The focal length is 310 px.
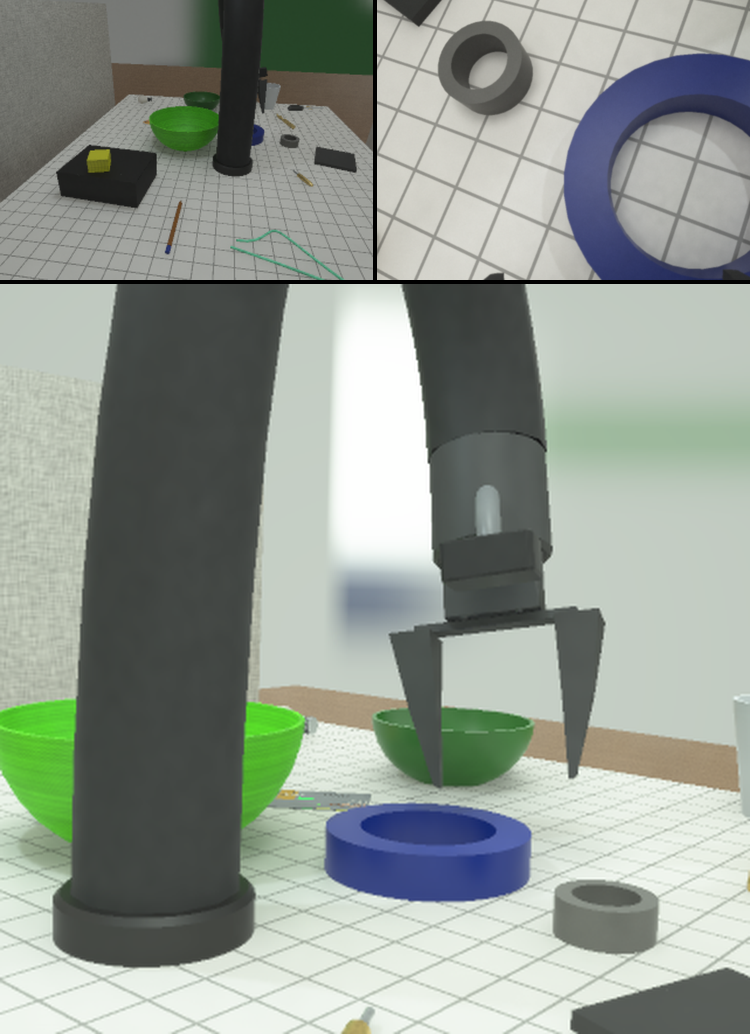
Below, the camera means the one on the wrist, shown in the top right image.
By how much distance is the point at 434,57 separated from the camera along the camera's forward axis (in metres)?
0.20

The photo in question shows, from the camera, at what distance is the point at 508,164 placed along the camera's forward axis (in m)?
0.17

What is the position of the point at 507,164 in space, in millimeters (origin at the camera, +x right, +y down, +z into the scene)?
(-31, 13, 171)

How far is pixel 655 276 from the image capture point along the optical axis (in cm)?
12.0

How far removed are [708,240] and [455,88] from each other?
0.15 meters

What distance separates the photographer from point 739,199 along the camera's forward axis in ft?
0.47

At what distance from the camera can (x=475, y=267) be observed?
161mm

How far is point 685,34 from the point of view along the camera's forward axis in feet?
0.55

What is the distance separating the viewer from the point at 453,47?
0.17m

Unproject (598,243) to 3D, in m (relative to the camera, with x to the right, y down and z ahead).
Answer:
(0.015, 0.043, 0.128)

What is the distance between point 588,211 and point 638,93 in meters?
0.06

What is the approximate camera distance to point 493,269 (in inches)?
6.25

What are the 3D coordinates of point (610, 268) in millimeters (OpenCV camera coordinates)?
(19, 53, 125)

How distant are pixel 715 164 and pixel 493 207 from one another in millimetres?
115

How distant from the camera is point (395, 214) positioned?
17.8 centimetres
